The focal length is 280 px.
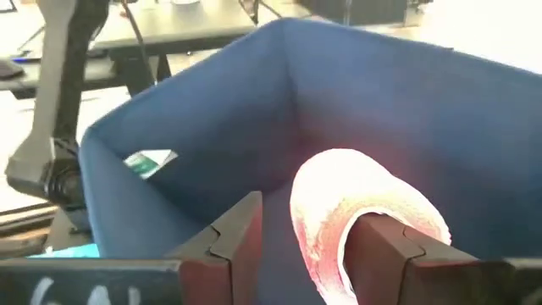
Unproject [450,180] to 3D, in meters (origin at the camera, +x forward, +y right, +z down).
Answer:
(0.264, 0.171, 0.025)

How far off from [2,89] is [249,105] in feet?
2.762

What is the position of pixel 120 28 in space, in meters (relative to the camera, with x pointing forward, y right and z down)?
(0.851, -0.475, -0.391)

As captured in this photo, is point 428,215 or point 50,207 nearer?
point 428,215

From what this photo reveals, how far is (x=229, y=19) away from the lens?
0.907 meters

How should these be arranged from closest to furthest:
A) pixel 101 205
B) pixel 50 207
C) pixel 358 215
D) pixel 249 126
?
1. pixel 358 215
2. pixel 101 205
3. pixel 249 126
4. pixel 50 207

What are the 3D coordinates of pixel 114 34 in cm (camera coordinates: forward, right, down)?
(81.6, -47.3, -35.8)

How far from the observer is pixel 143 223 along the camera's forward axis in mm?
233

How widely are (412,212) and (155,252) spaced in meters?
0.196

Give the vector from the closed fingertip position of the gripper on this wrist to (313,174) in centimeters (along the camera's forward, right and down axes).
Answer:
(0.2, 0.6, -1.1)

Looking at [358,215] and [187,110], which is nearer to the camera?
[358,215]

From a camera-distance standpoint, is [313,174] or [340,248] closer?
[340,248]

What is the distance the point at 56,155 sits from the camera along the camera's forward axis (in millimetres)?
353

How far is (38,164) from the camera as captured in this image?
351 millimetres

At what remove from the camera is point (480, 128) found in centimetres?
22.2

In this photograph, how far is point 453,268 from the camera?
0.045 m

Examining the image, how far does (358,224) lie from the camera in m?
0.081

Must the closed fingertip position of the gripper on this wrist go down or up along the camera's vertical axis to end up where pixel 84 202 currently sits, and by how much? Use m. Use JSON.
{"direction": "down", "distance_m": 0.051}

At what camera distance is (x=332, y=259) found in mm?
90

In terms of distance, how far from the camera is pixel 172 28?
0.862m

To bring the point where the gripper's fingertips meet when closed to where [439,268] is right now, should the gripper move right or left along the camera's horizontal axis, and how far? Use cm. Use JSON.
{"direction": "right", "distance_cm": 1.9}

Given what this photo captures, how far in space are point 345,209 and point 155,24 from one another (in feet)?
3.279

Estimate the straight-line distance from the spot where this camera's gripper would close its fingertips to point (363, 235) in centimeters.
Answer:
3.5

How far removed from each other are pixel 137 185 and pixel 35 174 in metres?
0.188

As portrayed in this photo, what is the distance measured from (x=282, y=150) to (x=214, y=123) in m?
0.121

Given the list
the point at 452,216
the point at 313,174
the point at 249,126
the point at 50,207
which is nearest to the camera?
the point at 313,174

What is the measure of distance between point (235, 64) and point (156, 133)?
11.4 cm
